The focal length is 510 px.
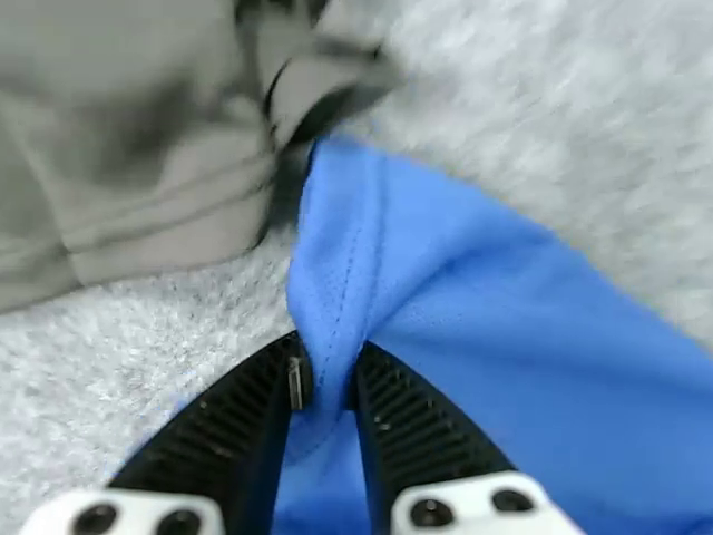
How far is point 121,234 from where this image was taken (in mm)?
145

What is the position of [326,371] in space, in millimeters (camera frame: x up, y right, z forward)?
(-27, -4, 122)

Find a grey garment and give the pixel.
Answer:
(124, 146)

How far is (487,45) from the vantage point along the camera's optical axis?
0.16m

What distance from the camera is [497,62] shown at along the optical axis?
0.527 ft

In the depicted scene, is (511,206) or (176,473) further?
(511,206)

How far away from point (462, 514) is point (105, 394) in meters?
0.15

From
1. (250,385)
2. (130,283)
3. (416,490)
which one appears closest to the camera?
(416,490)

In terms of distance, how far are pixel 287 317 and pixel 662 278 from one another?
136 millimetres

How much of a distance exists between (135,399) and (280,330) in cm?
5.7

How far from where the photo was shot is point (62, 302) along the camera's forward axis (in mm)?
169

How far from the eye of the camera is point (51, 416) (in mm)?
179

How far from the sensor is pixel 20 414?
7.00 inches

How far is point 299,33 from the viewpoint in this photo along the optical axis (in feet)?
0.50

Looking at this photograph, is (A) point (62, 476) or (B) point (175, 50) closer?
(B) point (175, 50)

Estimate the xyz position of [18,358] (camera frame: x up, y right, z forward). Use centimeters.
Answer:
(-3.3, -11.0, 17.3)

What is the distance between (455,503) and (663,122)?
15.6 centimetres

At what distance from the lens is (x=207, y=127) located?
0.14m
